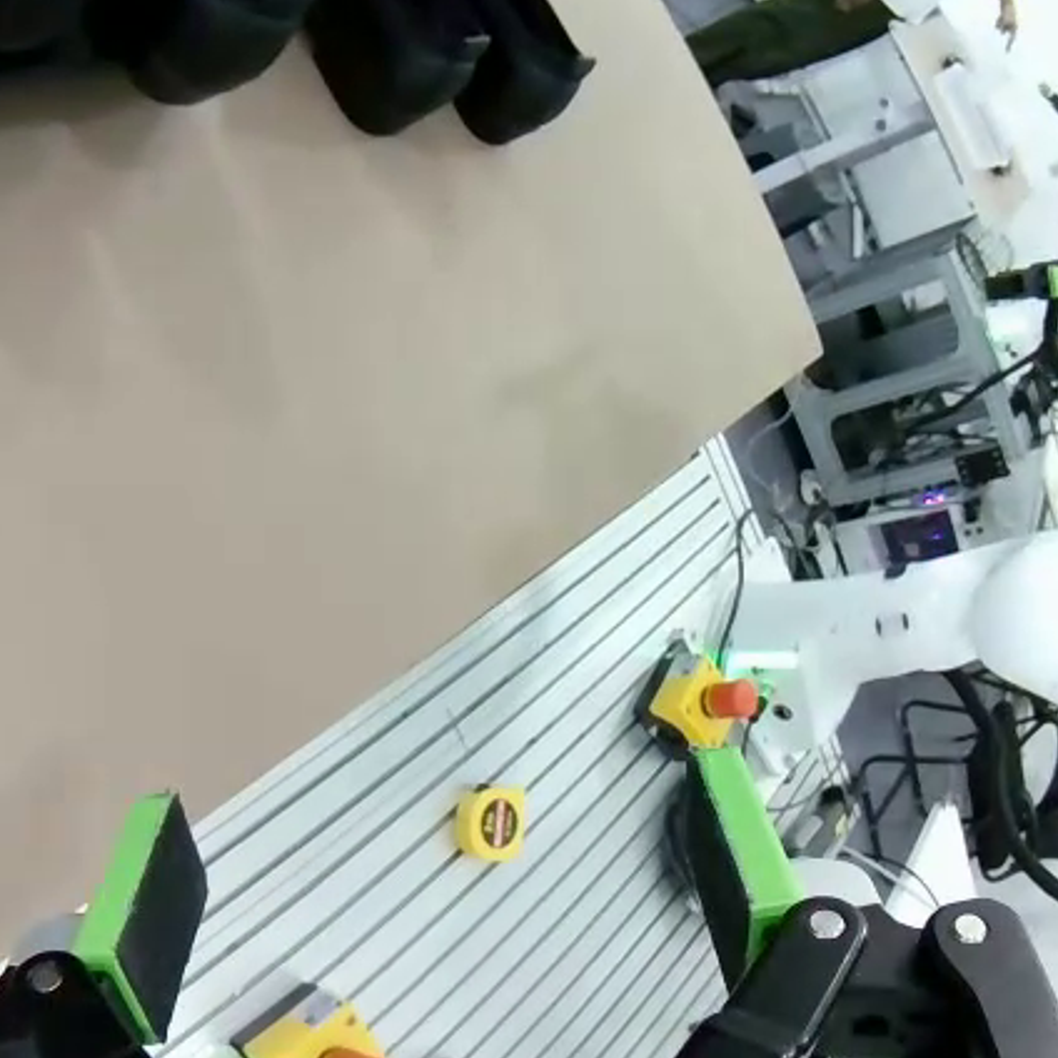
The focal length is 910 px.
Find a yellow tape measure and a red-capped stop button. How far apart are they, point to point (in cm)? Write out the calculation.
Yellow tape measure: pixel (492, 819), depth: about 69.8 cm
Red-capped stop button: pixel (707, 699), depth: about 81.6 cm
Offset across the image: about 22.3 cm
Depth offset = 81.6 - 69.8 = 11.8 cm
Distance = sqrt(offset across the image^2 + depth offset^2) = sqrt(22.3^2 + 11.8^2) = 25.2 cm
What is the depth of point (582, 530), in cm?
64.2
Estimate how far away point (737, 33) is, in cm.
256.6
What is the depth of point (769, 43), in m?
2.498
